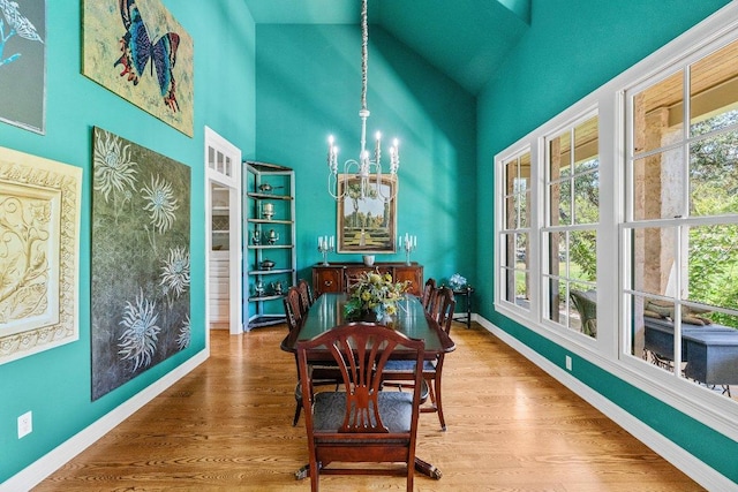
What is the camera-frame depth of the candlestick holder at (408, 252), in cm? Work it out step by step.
Edges: (410, 237), (410, 265)
Physical span across the line of sight ~ 42.4 cm
Span in the image = 265 - 237 = 28 px
Focal length ~ 350 px
Depth = focal length * physical span / span in the image = 350 * 42.4 / 28 = 530.0 cm
